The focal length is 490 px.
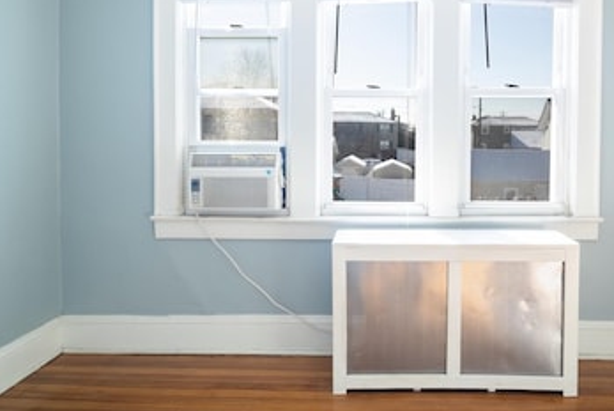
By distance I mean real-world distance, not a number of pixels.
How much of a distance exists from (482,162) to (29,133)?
258cm

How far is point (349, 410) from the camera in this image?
250 centimetres

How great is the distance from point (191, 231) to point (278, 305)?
0.68m

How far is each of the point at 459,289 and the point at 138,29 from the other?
2.35 meters

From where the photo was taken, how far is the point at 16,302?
2910 millimetres

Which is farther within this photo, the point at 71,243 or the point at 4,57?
the point at 71,243

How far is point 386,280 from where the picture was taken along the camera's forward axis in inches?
101

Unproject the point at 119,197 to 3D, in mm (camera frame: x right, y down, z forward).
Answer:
(-1098, -72, 3116)

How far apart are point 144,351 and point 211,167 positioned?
1180mm

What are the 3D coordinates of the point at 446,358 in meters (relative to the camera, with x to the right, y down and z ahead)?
(0.73, 0.77, 2.57)

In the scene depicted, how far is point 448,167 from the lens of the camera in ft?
9.25

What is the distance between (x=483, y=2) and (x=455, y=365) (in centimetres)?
201

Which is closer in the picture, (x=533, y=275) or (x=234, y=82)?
(x=533, y=275)

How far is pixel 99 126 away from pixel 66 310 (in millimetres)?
1126

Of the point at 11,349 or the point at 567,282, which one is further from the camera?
the point at 11,349

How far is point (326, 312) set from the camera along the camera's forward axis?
3036 mm

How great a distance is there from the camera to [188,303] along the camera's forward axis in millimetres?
3156

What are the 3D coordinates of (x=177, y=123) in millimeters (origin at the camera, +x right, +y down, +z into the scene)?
(-757, -511, 3020)

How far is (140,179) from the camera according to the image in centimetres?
309

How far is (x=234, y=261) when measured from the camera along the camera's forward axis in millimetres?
3073

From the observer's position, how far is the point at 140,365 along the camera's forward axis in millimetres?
3067
